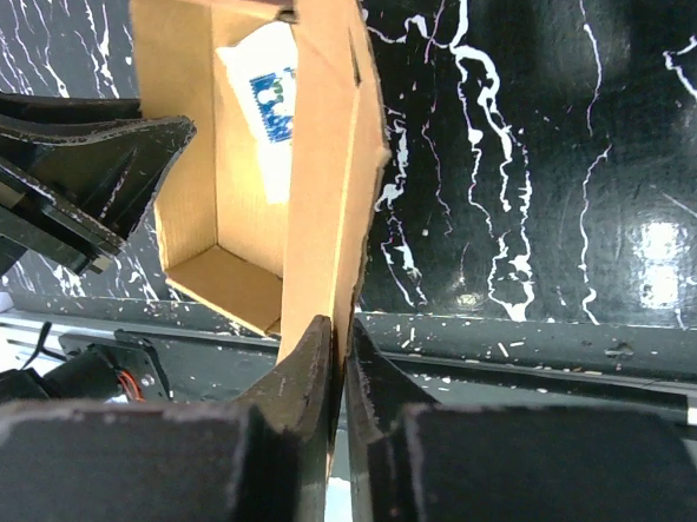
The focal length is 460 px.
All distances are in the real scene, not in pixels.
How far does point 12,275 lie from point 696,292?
718 millimetres

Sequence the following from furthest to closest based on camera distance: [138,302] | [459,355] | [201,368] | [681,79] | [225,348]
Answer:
[138,302], [201,368], [225,348], [459,355], [681,79]

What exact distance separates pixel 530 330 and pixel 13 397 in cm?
46.0

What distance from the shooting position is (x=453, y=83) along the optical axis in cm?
22.3

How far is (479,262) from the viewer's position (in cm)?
25.3

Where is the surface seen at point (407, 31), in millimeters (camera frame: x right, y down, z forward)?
(28, -111, 225)

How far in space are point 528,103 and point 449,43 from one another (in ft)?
0.152

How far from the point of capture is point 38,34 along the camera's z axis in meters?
0.373

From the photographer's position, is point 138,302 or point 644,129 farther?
point 138,302

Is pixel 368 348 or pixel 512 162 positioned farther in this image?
pixel 512 162

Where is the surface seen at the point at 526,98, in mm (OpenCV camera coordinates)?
(80, -74, 210)

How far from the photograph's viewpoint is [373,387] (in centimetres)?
8.9

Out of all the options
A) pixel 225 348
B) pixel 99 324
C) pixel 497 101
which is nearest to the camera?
pixel 497 101

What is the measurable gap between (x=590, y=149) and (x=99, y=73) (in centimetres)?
34.6

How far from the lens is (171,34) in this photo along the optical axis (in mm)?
246

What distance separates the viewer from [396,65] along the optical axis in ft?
0.767

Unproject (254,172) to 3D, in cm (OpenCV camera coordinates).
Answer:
(-5.9, -5.6, 29.1)

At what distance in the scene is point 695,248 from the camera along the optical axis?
19.8 centimetres

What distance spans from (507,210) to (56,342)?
59.9cm

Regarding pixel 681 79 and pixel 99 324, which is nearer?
pixel 681 79

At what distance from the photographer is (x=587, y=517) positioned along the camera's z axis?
2.9 centimetres

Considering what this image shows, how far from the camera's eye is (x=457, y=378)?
289 millimetres

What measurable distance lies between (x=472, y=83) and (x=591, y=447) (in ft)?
0.704
